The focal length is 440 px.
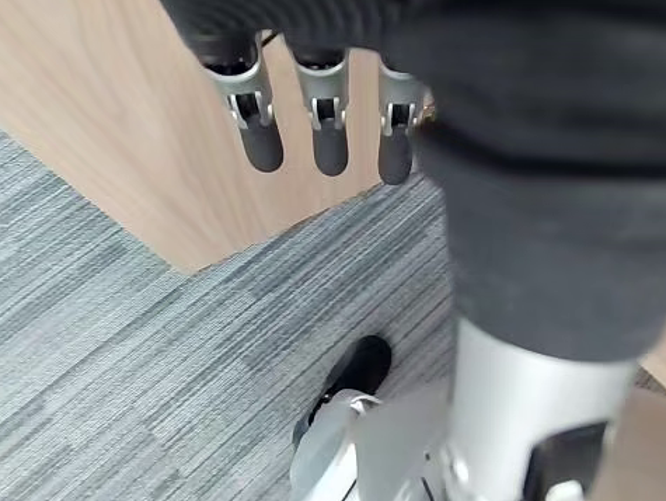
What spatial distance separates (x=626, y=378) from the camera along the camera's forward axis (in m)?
0.069

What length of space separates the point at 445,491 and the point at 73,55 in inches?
10.91

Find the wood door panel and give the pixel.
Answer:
(68,73)

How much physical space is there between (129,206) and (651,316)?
394mm

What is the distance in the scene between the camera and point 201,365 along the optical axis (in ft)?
1.920

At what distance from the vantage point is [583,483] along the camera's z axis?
0.081 metres

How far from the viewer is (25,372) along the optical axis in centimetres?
58.3

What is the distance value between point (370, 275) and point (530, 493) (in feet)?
1.778

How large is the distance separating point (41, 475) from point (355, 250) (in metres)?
0.491

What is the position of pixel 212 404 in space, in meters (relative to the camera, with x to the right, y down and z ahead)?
(-0.156, 0.201, 0.569)

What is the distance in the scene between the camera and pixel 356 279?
2.044 feet

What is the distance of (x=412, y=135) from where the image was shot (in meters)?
0.072

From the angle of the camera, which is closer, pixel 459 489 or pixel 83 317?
pixel 459 489

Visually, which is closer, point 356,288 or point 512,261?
point 512,261

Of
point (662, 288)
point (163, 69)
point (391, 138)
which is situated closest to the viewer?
point (662, 288)

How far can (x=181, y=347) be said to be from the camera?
1.946ft

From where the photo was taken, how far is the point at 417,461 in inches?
5.61

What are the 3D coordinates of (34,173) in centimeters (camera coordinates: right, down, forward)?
(-44.6, -11.5, 67.7)
